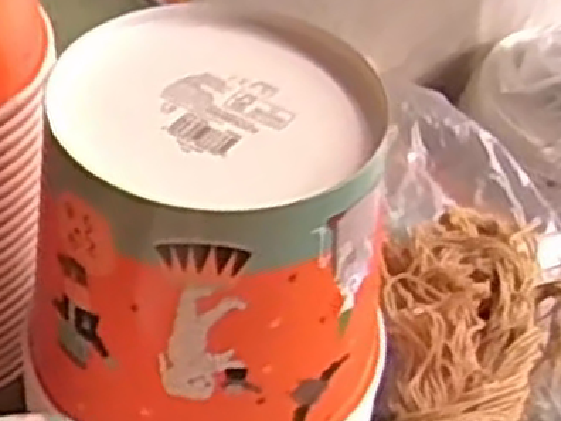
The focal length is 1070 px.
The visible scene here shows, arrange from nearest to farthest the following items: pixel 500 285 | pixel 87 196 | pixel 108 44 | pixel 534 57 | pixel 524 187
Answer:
pixel 87 196 < pixel 108 44 < pixel 500 285 < pixel 524 187 < pixel 534 57

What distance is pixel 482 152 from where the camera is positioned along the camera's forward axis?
2.114 feet

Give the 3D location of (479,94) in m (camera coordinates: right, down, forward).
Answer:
(0.250, -0.146, 1.339)

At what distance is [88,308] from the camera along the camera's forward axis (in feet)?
1.335

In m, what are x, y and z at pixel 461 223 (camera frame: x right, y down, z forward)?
(0.103, 0.007, 0.608)

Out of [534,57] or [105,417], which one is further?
[534,57]

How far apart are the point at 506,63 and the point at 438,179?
0.733m

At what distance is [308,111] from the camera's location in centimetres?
42.0

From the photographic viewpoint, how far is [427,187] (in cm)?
65.1

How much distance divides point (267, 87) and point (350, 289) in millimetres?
88

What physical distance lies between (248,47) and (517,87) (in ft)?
2.937

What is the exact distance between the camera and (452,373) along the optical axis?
51.7 centimetres

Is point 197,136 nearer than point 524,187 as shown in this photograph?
Yes

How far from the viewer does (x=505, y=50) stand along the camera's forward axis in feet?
4.564

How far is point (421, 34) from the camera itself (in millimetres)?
1361

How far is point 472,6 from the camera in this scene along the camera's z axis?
142.4 centimetres

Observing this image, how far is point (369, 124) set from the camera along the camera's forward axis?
411mm

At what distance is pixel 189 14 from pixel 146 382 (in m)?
0.156

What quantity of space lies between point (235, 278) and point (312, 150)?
5.8cm

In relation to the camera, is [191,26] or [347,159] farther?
[191,26]

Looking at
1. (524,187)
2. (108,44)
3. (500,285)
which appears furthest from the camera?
(524,187)

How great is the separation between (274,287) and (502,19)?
1.178 meters

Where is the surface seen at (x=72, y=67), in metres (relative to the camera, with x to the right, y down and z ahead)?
(-0.080, -0.055, 0.411)
